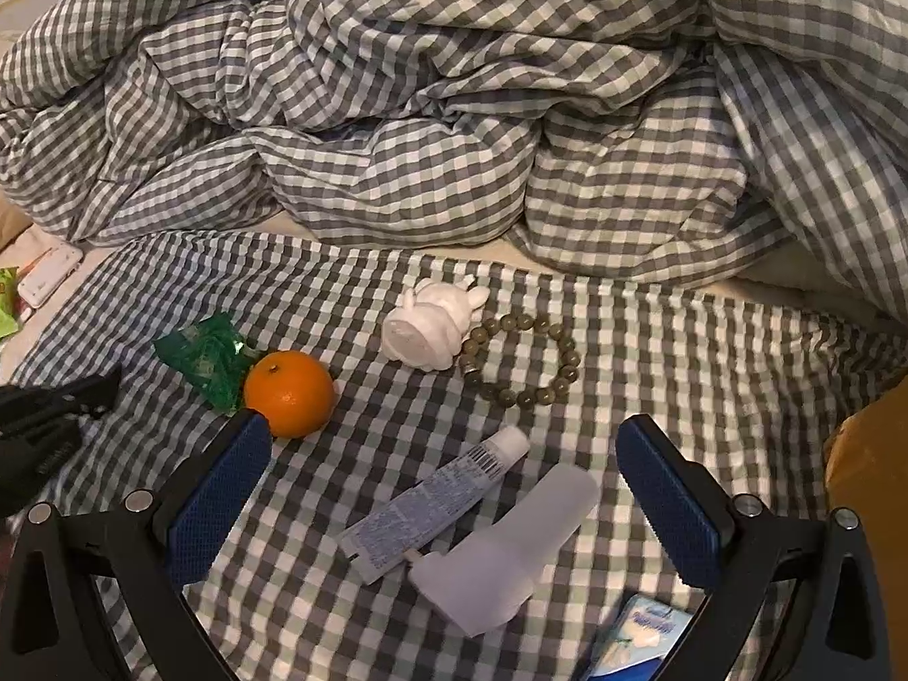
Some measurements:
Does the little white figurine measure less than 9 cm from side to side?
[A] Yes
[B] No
A
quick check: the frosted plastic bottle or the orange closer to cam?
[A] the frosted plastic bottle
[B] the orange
A
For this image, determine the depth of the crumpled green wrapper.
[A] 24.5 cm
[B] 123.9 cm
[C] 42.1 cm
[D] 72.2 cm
A
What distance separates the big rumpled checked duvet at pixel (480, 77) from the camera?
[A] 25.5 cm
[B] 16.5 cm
A
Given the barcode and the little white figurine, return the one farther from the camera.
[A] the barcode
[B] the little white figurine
B
